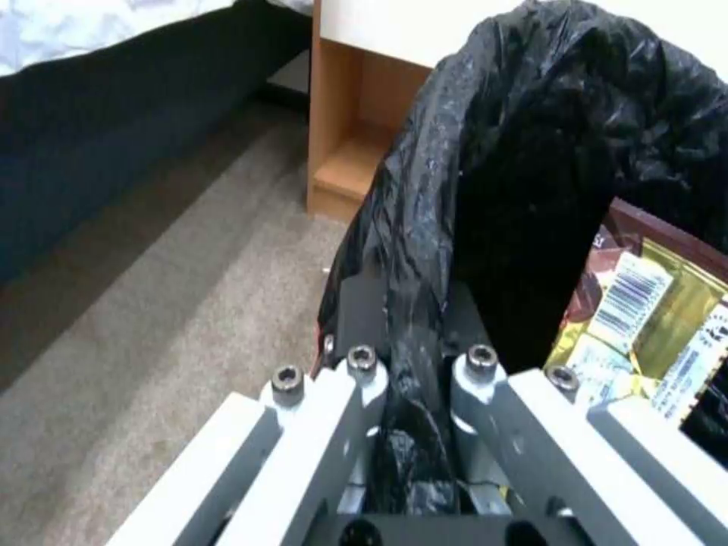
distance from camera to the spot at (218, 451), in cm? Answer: Approx. 7.1 cm.
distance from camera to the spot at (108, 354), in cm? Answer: Approx. 52.8 cm.
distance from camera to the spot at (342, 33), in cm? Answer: Approx. 61.5 cm.
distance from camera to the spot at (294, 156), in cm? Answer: Approx. 94.0 cm.
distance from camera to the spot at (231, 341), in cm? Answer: Approx. 56.4 cm.
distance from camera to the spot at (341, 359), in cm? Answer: Approx. 9.2 cm.
